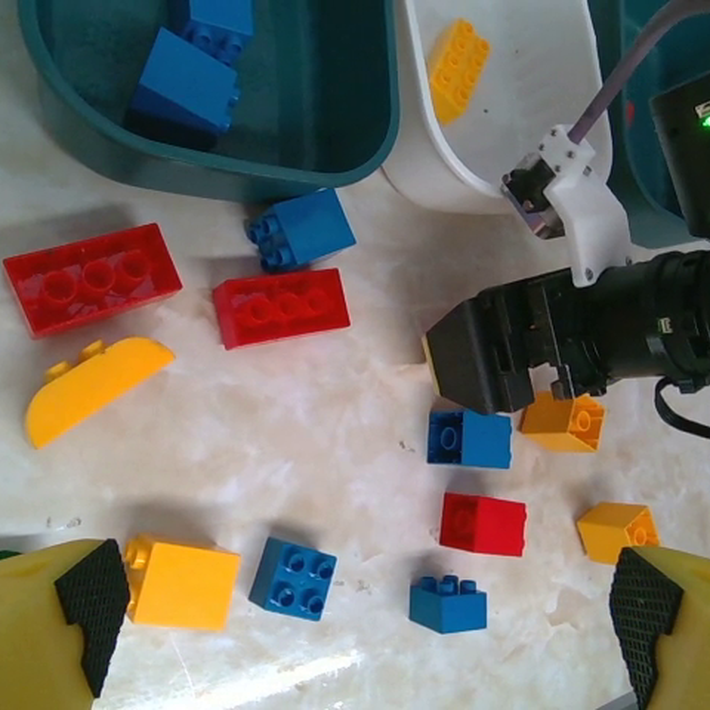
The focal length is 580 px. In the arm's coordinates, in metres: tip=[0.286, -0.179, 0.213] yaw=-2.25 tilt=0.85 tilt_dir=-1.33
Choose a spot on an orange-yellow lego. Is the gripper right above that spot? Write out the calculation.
Orange-yellow lego: pixel (462, 67)
Going straight down, the gripper lands at: (109, 504)
Offset right in the image ≈ 0.187 m
Offset up in the image ≈ 0.276 m
Image right, in the arm's axes = (cos(yaw), sin(yaw)) = (cos(-2.25), sin(-2.25)) = (-0.628, -0.778)
Image up, in the arm's axes = (-sin(yaw), cos(yaw)) = (0.778, -0.628)
Move = offset right * image right + offset up * image up = 0.187 * (-0.628, -0.778) + 0.276 * (0.778, -0.628) = (0.097, -0.319) m
Target = tip + move = (0.286, -0.179) + (0.097, -0.319) = (0.383, -0.498) m
Distance to move = sqrt(0.097^2 + (-0.319)^2) = 0.333 m
Lined up (within 0.02 m)? 0.333 >= 0.02, so no
